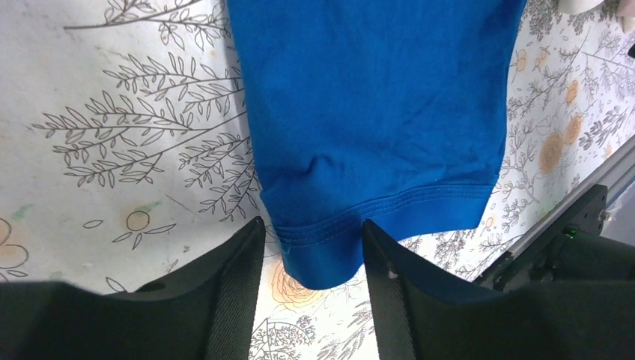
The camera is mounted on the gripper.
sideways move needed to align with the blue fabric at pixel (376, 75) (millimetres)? right: 29 mm
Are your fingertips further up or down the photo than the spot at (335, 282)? up
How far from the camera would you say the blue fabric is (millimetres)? 153 mm
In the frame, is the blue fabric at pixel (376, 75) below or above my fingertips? above
